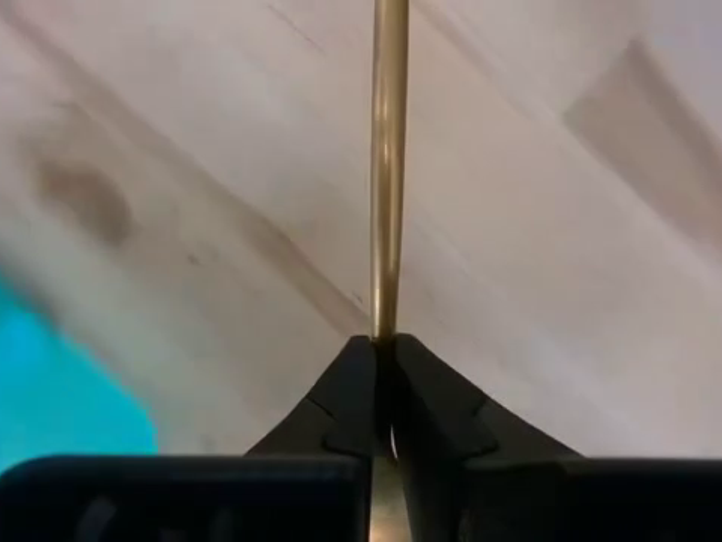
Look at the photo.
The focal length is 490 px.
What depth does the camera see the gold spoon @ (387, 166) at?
141 millimeters
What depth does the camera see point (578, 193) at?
143 millimeters
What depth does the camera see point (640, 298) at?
147 millimeters
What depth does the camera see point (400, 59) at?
137 millimeters
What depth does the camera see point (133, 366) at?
148 millimeters
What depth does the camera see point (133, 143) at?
139 millimeters
